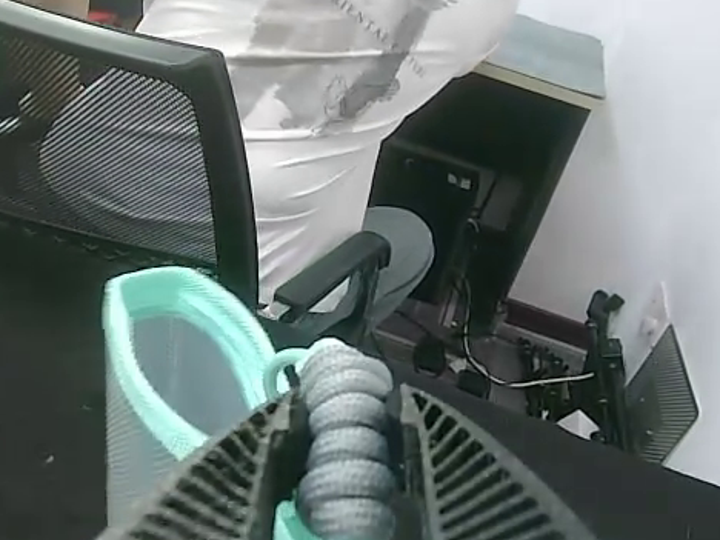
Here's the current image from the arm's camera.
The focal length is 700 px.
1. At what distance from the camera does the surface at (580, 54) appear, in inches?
51.0in
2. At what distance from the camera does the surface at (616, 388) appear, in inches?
46.6in
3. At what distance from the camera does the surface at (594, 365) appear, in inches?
49.7in
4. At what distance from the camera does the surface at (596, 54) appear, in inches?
51.9in
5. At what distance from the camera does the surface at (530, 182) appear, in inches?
49.6in
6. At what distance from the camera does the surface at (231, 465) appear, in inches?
4.2in
